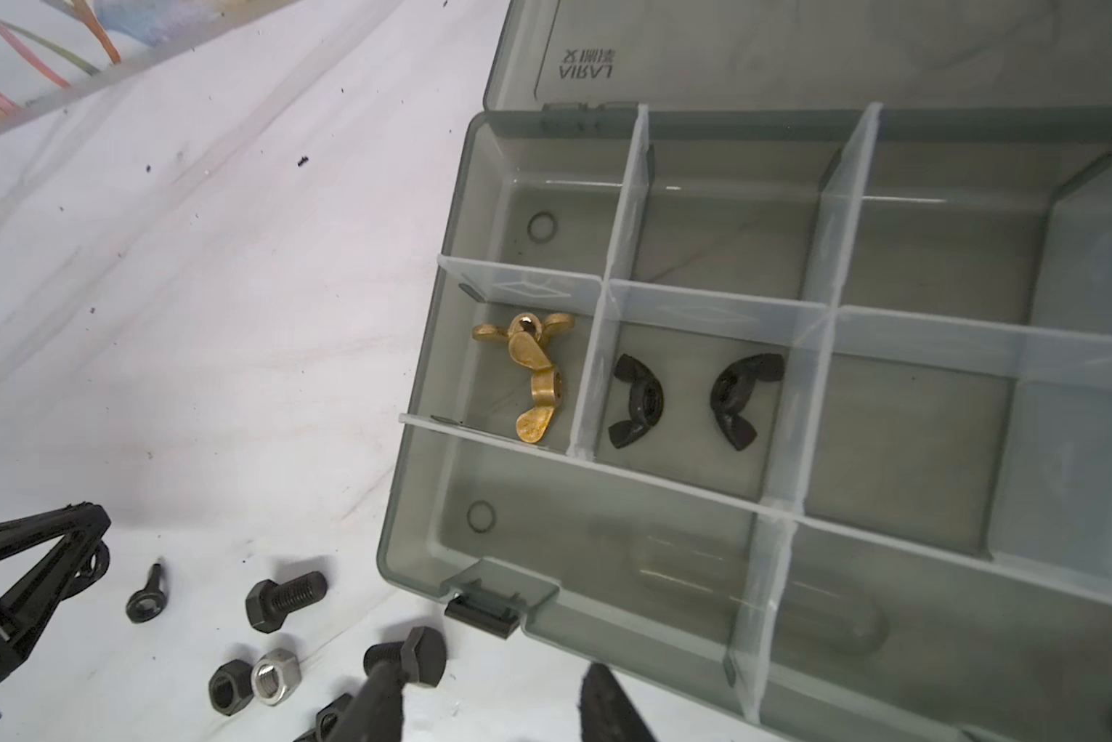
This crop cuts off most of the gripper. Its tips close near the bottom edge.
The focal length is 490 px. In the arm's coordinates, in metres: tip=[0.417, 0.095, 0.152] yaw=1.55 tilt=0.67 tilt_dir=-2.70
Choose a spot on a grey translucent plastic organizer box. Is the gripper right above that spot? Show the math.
Grey translucent plastic organizer box: at (409, 490)
Going straight down, the gripper lands at: (595, 578)
Gap right in the picture ≈ -0.078 m
Gap up in the picture ≈ 0.037 m
Picture right, in the arm's axes = (cos(yaw), sin(yaw)) = (cos(1.55), sin(1.55)) = (0.021, 1.000)
Picture up, in the arm's axes = (-sin(yaw), cos(yaw)) = (-1.000, 0.021)
Move = gap right × picture right + gap up × picture up = -0.078 × (0.021, 1.000) + 0.037 × (-1.000, 0.021) = (-0.039, -0.077) m
New position = tip + move = (0.417, 0.095) + (-0.039, -0.077) = (0.378, 0.018) m
Length of the move = √((-0.039)² + (-0.077)²) = 0.086 m
Lined up (within 0.02 m)? 0.086 ≥ 0.02, so no
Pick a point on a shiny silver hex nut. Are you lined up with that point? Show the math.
Shiny silver hex nut: at (275, 676)
Going straight down, the gripper lands at: (595, 578)
Gap right in the picture ≈ -0.184 m
Gap up in the picture ≈ -0.063 m
Picture right, in the arm's axes = (cos(yaw), sin(yaw)) = (cos(1.55), sin(1.55)) = (0.021, 1.000)
Picture up, in the arm's axes = (-sin(yaw), cos(yaw)) = (-1.000, 0.021)
Move = gap right × picture right + gap up × picture up = -0.184 × (0.021, 1.000) + (-0.063) × (-1.000, 0.021) = (0.059, -0.185) m
New position = tip + move = (0.417, 0.095) + (0.059, -0.185) = (0.476, -0.090) m
Length of the move = √(0.059² + (-0.185)²) = 0.194 m
Lined up (within 0.02 m)? 0.194 ≥ 0.02, so no
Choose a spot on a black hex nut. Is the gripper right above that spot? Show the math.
Black hex nut: at (229, 687)
Going straight down, the gripper lands at: (595, 578)
Gap right in the picture ≈ -0.214 m
Gap up in the picture ≈ -0.071 m
Picture right, in the arm's axes = (cos(yaw), sin(yaw)) = (cos(1.55), sin(1.55)) = (0.021, 1.000)
Picture up, in the arm's axes = (-sin(yaw), cos(yaw)) = (-1.000, 0.021)
Move = gap right × picture right + gap up × picture up = -0.214 × (0.021, 1.000) + (-0.071) × (-1.000, 0.021) = (0.067, -0.215) m
New position = tip + move = (0.417, 0.095) + (0.067, -0.215) = (0.484, -0.120) m
Length of the move = √(0.067² + (-0.215)²) = 0.225 m
Lined up (within 0.02 m)? 0.225 ≥ 0.02, so no
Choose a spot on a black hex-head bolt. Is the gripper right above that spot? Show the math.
Black hex-head bolt: at (286, 599)
Going straight down, the gripper lands at: (595, 578)
Gap right in the picture ≈ -0.166 m
Gap up in the picture ≈ -0.019 m
Picture right, in the arm's axes = (cos(yaw), sin(yaw)) = (cos(1.55), sin(1.55)) = (0.021, 1.000)
Picture up, in the arm's axes = (-sin(yaw), cos(yaw)) = (-1.000, 0.021)
Move = gap right × picture right + gap up × picture up = -0.166 × (0.021, 1.000) + (-0.019) × (-1.000, 0.021) = (0.016, -0.166) m
New position = tip + move = (0.417, 0.095) + (0.016, -0.166) = (0.433, -0.071) m
Length of the move = √(0.016² + (-0.166)²) = 0.167 m
Lined up (within 0.02 m)? 0.167 ≥ 0.02, so no
